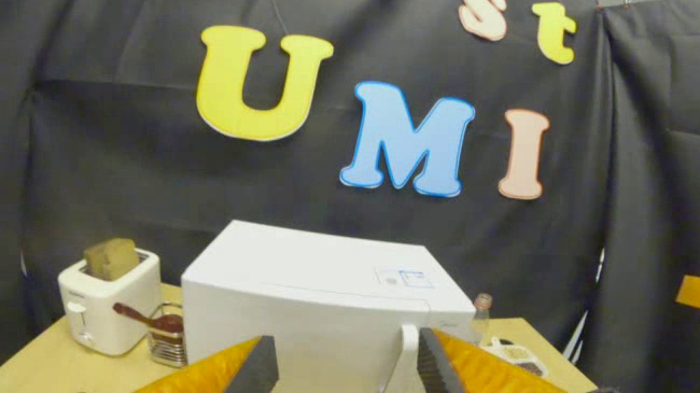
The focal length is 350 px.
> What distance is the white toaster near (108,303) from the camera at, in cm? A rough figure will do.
about 46cm
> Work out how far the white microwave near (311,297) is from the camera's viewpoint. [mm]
about 461mm
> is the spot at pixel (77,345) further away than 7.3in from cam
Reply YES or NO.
YES
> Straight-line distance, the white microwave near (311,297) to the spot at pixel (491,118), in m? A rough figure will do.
about 0.86m
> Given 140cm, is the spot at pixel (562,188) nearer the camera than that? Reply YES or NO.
YES
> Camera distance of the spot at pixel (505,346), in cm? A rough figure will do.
about 75cm
